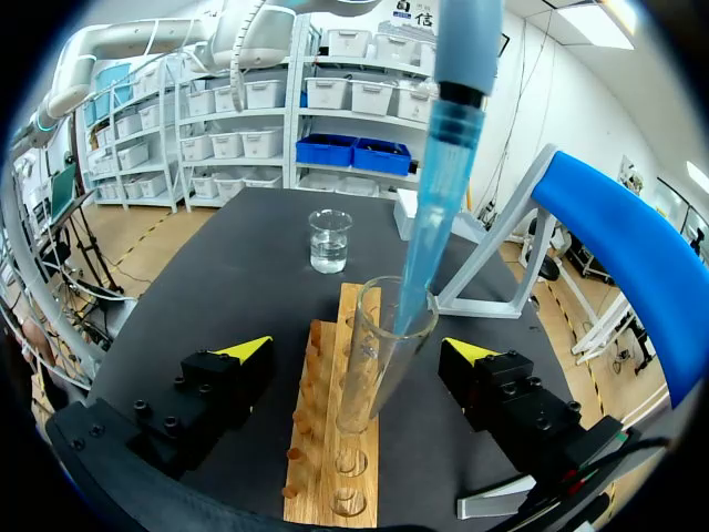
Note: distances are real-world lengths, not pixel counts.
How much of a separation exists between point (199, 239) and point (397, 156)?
145.5cm

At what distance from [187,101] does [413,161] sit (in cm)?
229.3

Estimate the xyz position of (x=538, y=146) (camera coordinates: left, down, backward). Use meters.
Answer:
(-1.968, -1.226, -1.773)

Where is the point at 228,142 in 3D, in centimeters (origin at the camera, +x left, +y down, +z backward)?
(108.7, -97.1, -155.5)

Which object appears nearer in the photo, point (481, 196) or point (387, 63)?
point (387, 63)

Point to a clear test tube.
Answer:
(372, 384)

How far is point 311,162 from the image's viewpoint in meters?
1.61

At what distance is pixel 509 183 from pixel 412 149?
3.783 ft

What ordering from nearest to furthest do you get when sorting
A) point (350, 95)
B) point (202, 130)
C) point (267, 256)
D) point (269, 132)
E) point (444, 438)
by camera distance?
point (444, 438) → point (267, 256) → point (350, 95) → point (269, 132) → point (202, 130)

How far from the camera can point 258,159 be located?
1.65 m

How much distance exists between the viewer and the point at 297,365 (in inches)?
9.45

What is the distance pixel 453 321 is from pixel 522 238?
103.61 inches

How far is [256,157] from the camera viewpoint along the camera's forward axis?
1.65m

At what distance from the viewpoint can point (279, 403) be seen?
7.84 inches

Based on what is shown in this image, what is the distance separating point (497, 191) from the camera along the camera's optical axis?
7.029 ft

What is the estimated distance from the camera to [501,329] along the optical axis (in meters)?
0.31

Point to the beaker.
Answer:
(329, 238)

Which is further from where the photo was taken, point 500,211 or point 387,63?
point 500,211

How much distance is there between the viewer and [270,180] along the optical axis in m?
1.89
